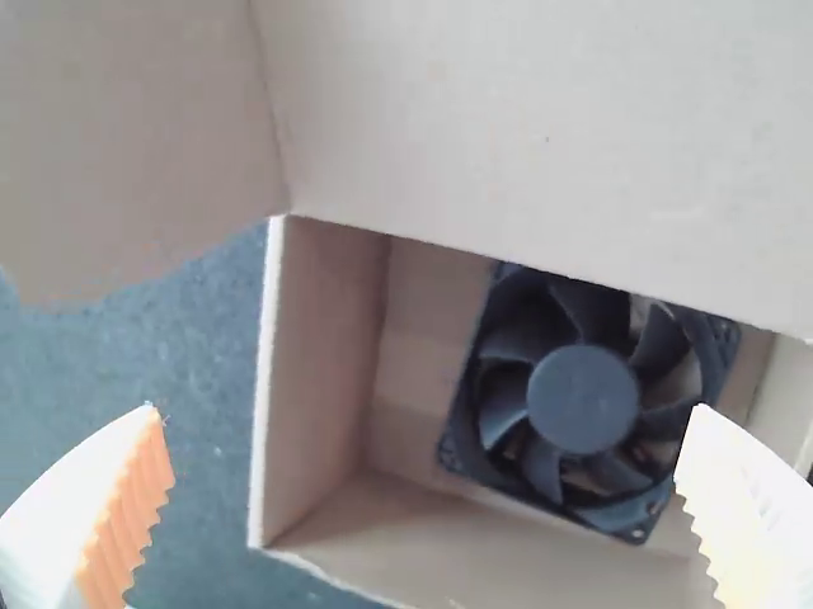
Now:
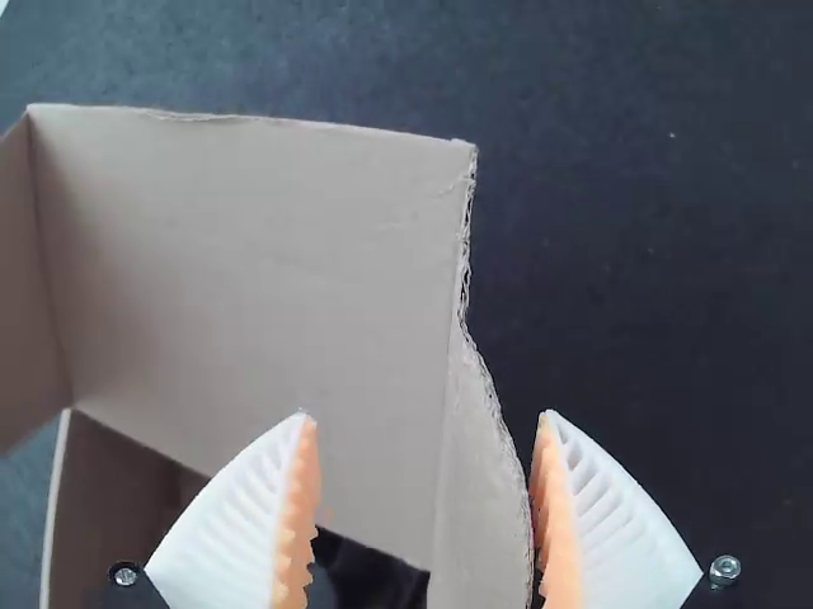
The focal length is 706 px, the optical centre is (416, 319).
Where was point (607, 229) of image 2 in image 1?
out of view
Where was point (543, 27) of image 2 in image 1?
out of view
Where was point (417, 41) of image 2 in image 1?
out of view
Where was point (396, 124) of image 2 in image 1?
out of view
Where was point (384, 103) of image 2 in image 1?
out of view
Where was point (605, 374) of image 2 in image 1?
out of view
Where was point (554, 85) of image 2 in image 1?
out of view
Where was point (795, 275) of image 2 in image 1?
out of view
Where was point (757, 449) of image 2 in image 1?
out of view
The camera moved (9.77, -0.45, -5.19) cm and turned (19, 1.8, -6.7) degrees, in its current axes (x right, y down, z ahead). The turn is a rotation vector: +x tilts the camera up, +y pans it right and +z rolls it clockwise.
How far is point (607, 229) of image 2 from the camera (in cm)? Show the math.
In image 1: out of view, so can't triangulate
Estimated depth ≈ 29.2 cm
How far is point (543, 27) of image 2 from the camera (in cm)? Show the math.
In image 1: out of view, so can't triangulate
Estimated depth ≈ 31.8 cm
